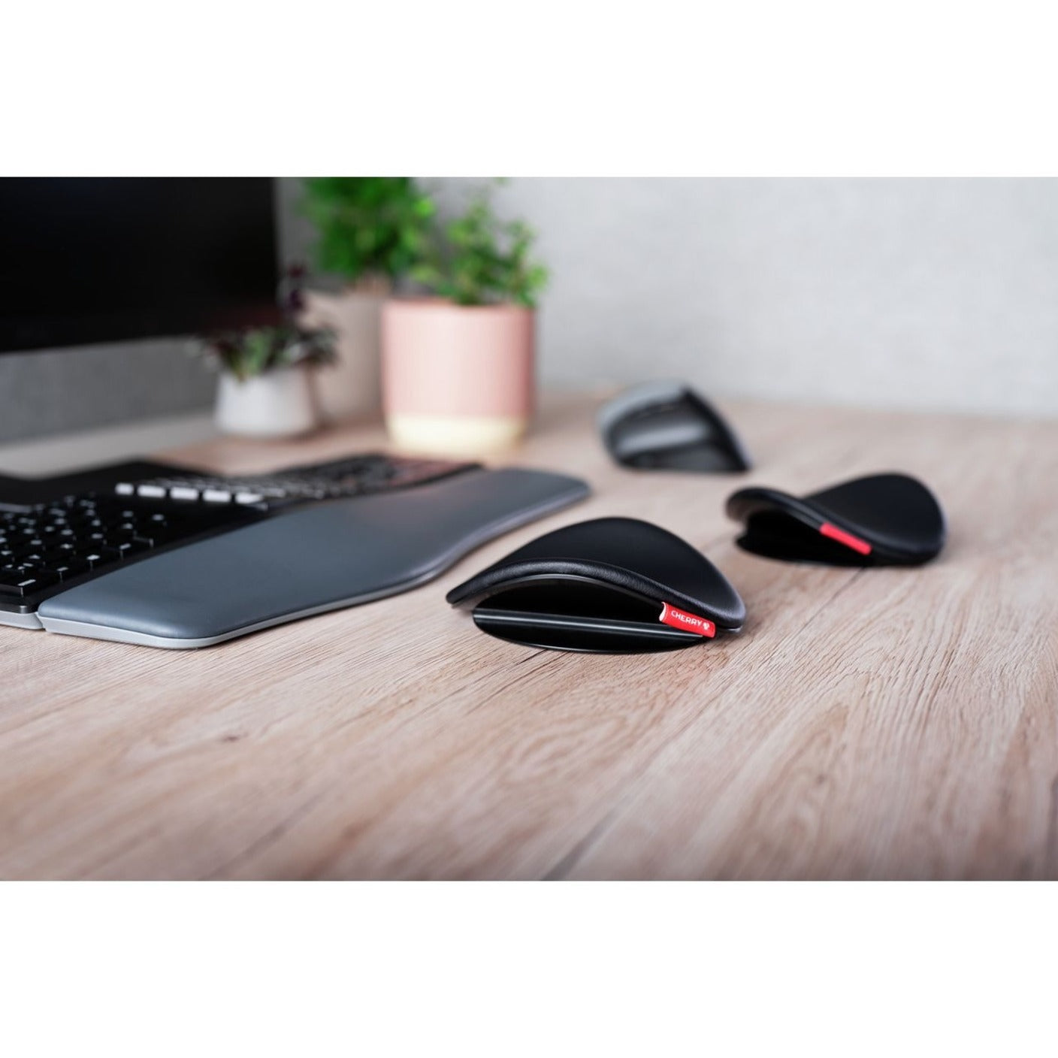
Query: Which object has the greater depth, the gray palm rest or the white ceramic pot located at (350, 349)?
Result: the white ceramic pot
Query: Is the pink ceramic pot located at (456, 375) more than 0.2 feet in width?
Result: yep
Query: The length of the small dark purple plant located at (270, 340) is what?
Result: around 0.3 feet
